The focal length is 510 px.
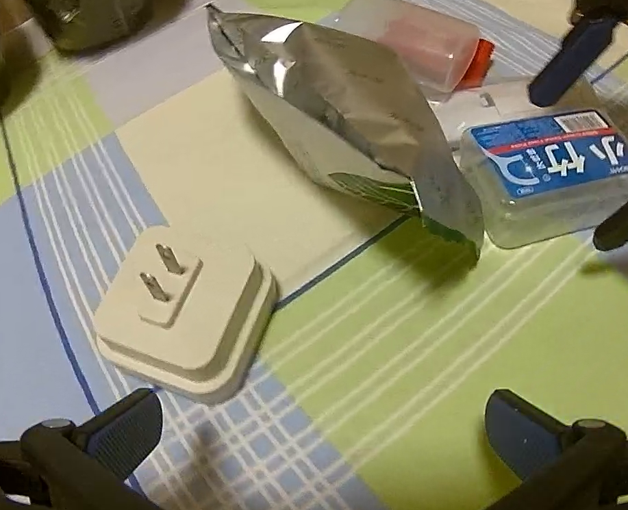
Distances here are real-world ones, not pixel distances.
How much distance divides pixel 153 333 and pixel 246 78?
11.1cm

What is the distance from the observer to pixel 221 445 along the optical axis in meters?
0.17

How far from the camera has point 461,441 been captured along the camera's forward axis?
0.543 feet

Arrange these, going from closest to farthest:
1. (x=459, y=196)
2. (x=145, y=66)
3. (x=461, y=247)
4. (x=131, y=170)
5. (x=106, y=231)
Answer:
(x=459, y=196)
(x=461, y=247)
(x=106, y=231)
(x=131, y=170)
(x=145, y=66)

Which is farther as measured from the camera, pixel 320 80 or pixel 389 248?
pixel 389 248

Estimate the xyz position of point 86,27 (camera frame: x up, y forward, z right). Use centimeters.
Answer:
(16.8, 32.3, -16.7)

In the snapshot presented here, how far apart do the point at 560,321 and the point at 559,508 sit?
13.7 cm

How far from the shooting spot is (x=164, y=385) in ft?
0.58

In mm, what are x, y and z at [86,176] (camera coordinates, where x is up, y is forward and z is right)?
(45, 267, -128)

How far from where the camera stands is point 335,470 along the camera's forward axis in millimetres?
165

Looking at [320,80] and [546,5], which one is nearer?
[320,80]

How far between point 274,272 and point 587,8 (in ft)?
0.59

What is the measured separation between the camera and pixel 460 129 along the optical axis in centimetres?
23.8

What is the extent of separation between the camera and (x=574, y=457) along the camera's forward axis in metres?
0.08

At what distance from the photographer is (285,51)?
0.671 ft

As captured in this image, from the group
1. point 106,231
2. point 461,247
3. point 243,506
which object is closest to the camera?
point 243,506

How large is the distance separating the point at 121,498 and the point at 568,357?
0.17 m

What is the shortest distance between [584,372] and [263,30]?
200 millimetres

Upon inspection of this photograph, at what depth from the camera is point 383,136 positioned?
0.17 metres

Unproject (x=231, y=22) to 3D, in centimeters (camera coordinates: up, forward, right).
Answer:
(11.4, 23.0, -4.1)

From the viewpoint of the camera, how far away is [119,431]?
10.7cm

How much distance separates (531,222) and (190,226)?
0.15m

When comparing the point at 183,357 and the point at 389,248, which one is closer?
the point at 183,357
